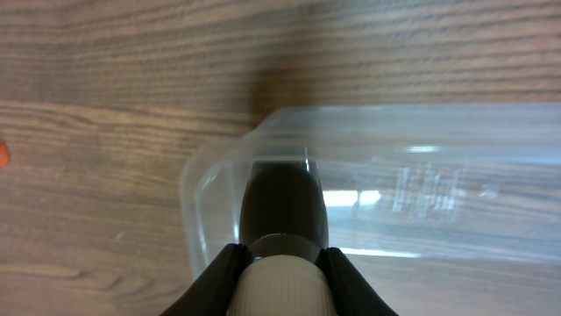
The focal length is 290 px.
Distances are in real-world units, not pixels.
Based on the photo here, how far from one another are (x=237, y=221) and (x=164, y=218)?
0.061 meters

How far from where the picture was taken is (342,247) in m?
0.220

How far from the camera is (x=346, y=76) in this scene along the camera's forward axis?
0.564 ft

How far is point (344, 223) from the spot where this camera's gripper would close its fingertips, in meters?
0.126

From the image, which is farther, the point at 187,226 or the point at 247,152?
the point at 187,226

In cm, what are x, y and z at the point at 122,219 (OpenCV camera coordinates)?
(-13.5, 5.1, 23.8)

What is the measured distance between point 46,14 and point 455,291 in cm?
35.1

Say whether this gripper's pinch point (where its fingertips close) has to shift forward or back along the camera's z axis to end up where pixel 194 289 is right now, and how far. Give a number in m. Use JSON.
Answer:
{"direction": "back", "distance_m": 0.031}

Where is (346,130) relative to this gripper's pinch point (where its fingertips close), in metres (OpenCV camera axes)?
(0.043, -0.052, 0.089)

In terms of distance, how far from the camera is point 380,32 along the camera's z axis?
160 mm

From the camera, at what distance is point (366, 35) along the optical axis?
16.2cm

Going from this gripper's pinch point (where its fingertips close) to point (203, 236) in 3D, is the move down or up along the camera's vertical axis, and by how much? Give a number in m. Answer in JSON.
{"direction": "down", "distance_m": 0.030}

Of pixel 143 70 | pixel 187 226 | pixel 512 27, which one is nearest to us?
pixel 512 27

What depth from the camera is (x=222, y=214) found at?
0.728 feet

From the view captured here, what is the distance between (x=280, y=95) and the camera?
181 mm

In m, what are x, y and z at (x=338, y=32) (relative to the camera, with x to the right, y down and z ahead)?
(0.033, -0.073, 0.163)

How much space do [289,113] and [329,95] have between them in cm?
2.7

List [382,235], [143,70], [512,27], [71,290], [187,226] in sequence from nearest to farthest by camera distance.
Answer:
[512,27] → [143,70] → [382,235] → [187,226] → [71,290]

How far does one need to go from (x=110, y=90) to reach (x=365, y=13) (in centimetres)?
17.2

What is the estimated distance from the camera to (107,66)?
0.189m

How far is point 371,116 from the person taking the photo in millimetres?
179

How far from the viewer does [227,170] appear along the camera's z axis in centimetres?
20.6

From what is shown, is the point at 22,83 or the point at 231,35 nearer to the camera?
the point at 231,35

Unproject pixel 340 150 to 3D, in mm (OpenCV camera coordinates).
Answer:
(39, -6, 190)

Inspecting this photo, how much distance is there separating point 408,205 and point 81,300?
12.78 inches

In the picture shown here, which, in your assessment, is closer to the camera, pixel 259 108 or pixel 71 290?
pixel 259 108

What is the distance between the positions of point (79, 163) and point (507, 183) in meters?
0.309
